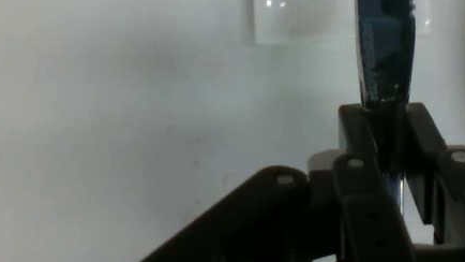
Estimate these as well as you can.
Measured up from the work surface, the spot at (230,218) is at 155 millimetres.
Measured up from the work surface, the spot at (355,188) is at 144 millimetres.
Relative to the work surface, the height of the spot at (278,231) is 147 millimetres.
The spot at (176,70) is 0 millimetres above the work surface.
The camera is 279 millimetres above the work surface.
